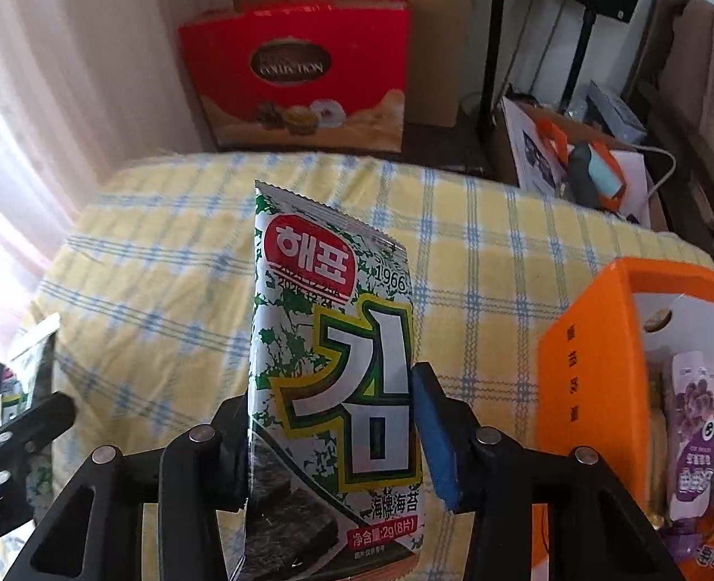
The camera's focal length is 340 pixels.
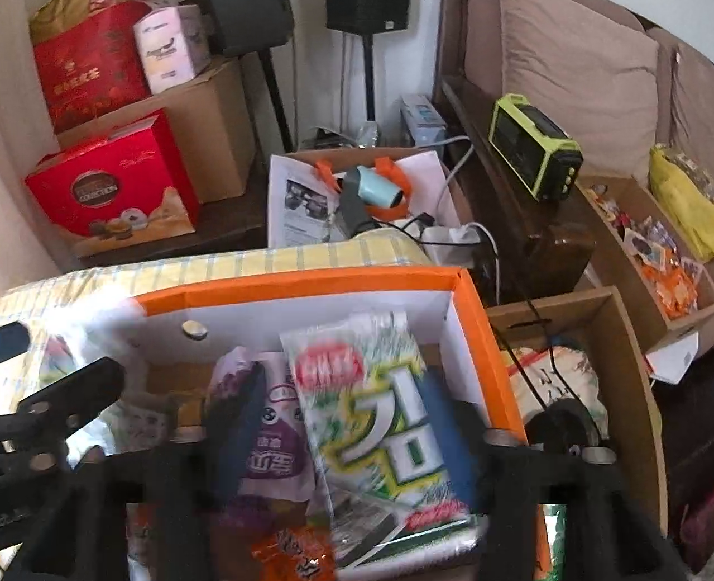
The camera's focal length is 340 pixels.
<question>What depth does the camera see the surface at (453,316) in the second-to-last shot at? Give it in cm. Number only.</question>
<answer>17.3</answer>
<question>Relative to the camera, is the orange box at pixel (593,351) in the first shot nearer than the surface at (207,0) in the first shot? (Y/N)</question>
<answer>Y</answer>
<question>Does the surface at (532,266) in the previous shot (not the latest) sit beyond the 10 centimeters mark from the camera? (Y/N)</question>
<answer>Y</answer>
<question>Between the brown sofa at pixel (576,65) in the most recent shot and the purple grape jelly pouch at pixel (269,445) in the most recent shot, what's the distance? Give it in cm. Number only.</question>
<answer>84.5</answer>
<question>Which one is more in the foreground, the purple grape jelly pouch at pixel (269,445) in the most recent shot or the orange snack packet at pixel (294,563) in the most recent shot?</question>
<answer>orange snack packet</answer>
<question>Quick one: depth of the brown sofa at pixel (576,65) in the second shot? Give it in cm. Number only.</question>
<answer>51.0</answer>
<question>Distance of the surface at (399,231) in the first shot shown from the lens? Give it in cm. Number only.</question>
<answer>20.0</answer>
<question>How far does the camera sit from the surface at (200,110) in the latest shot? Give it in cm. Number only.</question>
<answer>50.5</answer>
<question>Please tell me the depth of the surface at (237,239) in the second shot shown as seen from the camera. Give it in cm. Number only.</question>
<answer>60.9</answer>
